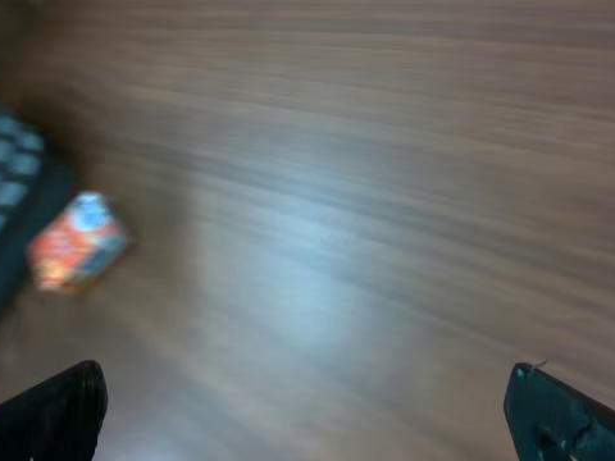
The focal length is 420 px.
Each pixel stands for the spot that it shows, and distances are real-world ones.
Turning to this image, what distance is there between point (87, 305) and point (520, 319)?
0.31 m

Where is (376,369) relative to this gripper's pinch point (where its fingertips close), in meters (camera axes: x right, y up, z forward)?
(0.038, -0.041, 0.132)

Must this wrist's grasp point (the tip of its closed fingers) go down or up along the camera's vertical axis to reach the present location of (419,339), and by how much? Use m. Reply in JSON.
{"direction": "down", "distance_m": 0.024}

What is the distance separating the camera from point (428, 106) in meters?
0.27

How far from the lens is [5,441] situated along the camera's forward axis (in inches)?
2.53

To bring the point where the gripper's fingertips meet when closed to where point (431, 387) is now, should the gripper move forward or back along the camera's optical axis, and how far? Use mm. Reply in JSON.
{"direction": "forward", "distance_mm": 118}

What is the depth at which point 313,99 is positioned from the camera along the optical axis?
312 millimetres

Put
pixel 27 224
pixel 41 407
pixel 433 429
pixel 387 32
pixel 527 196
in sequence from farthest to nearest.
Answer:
pixel 27 224 → pixel 387 32 → pixel 527 196 → pixel 433 429 → pixel 41 407

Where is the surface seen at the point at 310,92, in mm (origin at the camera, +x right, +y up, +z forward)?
(3, 105, 315)

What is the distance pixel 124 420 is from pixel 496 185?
0.28 metres

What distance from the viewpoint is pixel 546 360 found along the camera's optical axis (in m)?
0.20

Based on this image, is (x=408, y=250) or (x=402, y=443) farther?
(x=408, y=250)

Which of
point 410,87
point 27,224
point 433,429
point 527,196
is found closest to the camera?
point 433,429

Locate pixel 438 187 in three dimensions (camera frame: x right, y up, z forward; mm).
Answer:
(79, 26, 249)

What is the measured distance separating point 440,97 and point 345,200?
0.297 ft

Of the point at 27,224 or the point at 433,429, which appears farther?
the point at 27,224

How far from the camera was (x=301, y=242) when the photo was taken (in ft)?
0.90

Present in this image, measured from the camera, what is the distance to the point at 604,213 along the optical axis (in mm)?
208

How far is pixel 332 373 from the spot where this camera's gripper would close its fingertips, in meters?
0.15

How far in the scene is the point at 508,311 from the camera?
211 mm

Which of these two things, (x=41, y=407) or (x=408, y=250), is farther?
(x=408, y=250)

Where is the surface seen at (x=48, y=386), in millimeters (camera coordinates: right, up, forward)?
(-48, -29, 77)

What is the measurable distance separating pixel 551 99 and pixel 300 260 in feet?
0.58

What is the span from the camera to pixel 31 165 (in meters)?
0.35

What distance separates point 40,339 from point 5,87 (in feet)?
1.22

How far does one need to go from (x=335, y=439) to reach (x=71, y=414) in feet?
0.57

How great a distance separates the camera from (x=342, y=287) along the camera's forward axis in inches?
9.91
